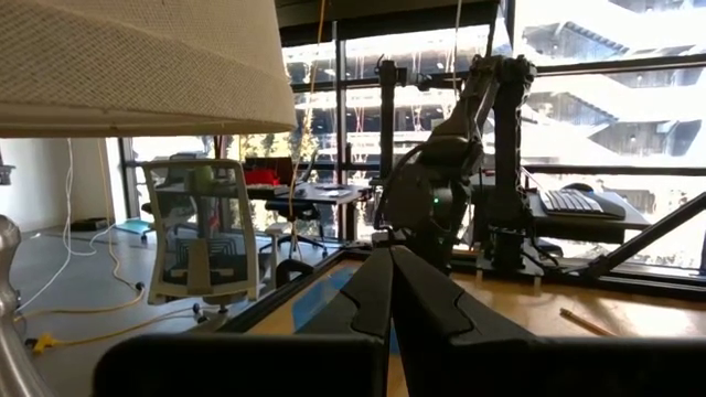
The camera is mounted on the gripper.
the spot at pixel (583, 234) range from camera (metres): 0.914
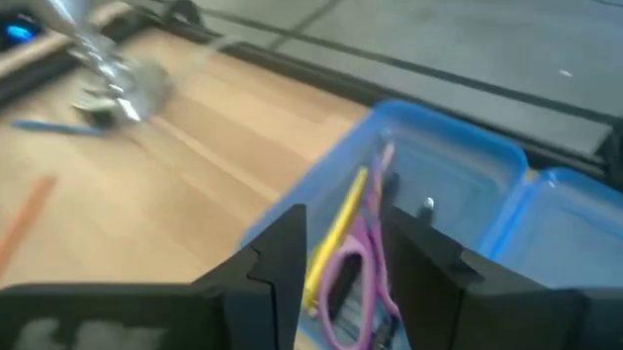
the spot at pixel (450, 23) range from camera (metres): 2.013
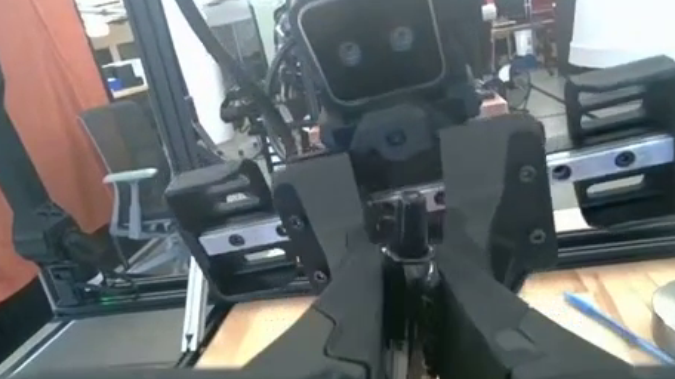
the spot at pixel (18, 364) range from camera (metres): 2.099
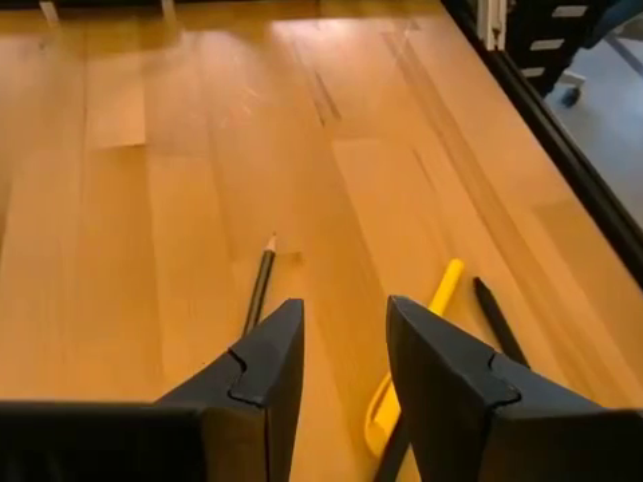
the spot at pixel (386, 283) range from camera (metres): 0.290
